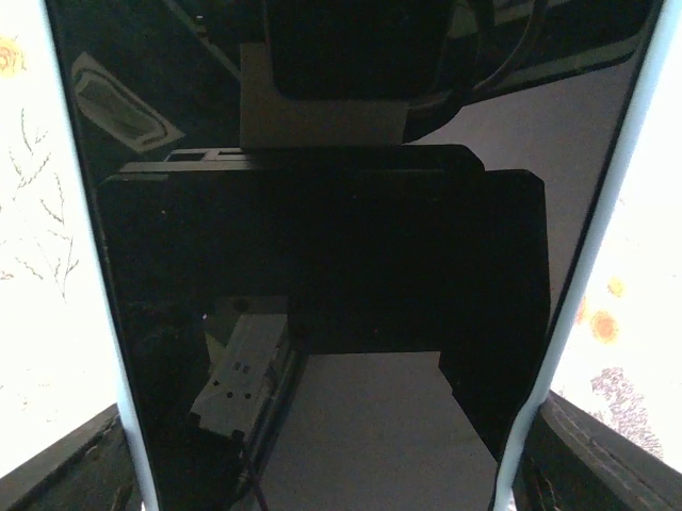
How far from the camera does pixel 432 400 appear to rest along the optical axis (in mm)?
86

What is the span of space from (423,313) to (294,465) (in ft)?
0.134

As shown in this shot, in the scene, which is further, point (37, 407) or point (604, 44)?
point (37, 407)

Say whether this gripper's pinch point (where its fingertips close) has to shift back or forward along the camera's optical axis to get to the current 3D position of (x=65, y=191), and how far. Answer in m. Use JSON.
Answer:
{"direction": "forward", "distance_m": 0.139}

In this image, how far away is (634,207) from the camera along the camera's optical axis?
16.22 inches

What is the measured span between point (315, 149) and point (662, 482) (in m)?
0.064

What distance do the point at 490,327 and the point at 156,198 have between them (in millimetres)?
58

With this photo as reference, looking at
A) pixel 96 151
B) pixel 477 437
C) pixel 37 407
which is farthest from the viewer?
pixel 37 407

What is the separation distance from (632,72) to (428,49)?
28 millimetres

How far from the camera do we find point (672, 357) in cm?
39.2

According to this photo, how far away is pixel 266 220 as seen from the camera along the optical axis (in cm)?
7.1

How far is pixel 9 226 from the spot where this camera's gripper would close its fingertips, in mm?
212

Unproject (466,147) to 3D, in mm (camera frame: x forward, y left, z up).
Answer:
(69, -19, 16)

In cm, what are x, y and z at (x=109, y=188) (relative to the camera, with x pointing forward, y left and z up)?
(6.4, 3.3, 1.0)

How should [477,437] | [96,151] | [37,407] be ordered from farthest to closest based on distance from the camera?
[37,407], [477,437], [96,151]

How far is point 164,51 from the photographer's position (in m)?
0.060

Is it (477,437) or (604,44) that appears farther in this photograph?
(477,437)

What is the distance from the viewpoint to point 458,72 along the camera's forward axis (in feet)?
0.215

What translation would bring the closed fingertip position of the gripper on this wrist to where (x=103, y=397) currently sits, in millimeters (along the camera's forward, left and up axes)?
(127, 116, -36)

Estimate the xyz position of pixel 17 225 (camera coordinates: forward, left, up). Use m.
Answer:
(0.222, 0.163, 0.015)

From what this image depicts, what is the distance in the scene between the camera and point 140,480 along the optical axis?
8.1cm

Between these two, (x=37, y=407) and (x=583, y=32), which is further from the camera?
(x=37, y=407)

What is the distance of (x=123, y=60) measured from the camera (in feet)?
0.195

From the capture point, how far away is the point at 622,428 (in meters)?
0.354

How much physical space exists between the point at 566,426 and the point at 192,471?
0.214ft

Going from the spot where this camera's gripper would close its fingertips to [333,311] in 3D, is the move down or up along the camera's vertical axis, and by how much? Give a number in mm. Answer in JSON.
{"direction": "up", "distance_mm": 25}

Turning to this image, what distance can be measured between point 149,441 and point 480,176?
7.4 centimetres
